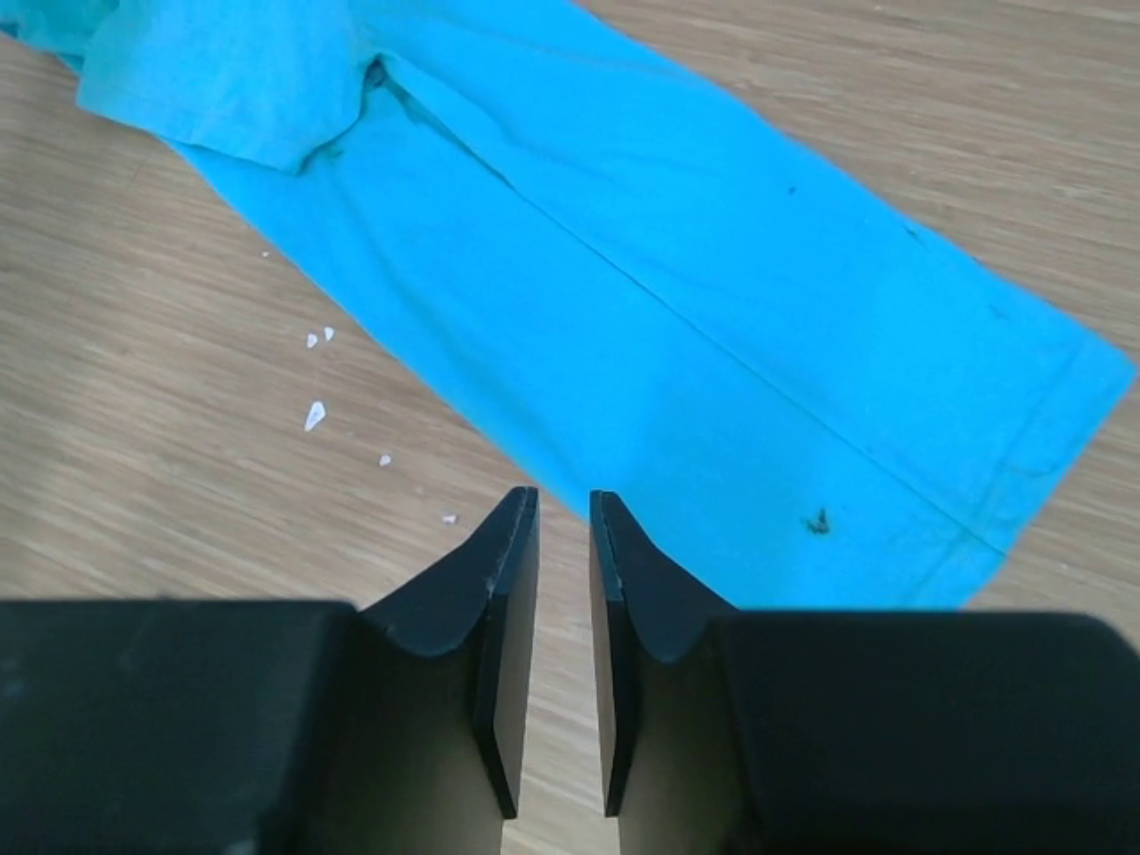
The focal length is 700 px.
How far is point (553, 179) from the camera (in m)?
0.359
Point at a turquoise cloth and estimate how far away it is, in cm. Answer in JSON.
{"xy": [679, 316], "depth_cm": 34.0}
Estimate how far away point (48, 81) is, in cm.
43.2
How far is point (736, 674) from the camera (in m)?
0.039
